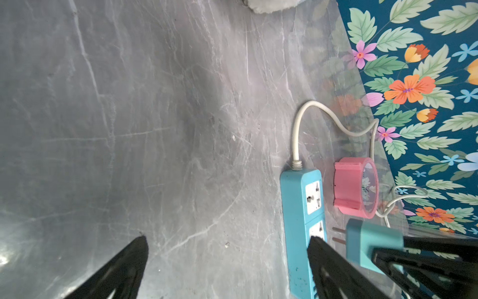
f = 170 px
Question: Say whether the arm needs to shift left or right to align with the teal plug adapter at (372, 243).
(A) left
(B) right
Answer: B

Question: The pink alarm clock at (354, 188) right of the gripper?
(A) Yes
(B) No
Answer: A

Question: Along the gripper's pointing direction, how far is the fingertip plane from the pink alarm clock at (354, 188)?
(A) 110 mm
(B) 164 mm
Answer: B

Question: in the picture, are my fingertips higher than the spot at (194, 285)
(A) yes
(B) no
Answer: A

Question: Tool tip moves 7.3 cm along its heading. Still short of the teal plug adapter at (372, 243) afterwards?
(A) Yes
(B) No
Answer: B

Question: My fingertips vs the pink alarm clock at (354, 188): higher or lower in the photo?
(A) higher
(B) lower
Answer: B

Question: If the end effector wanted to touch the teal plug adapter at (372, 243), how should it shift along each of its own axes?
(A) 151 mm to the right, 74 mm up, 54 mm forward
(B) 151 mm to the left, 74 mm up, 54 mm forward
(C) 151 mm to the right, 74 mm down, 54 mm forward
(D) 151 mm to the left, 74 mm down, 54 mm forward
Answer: C

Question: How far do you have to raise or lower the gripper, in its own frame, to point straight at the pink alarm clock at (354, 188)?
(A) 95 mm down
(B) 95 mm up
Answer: A

